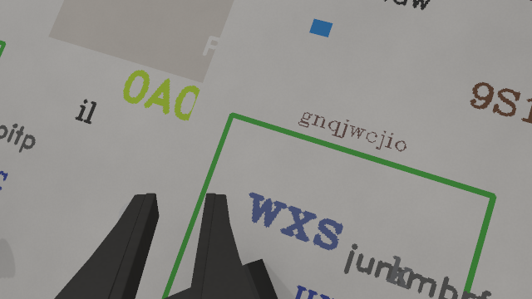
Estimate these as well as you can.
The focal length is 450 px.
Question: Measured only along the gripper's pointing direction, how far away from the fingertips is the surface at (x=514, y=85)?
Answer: roughly 0.084 m

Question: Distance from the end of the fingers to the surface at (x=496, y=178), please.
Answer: roughly 0.130 m

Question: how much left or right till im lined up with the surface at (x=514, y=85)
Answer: right: 0.120 m

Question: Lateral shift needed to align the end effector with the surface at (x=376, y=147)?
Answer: right: 0.066 m

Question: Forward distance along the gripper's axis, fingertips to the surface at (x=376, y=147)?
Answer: roughly 0.075 m

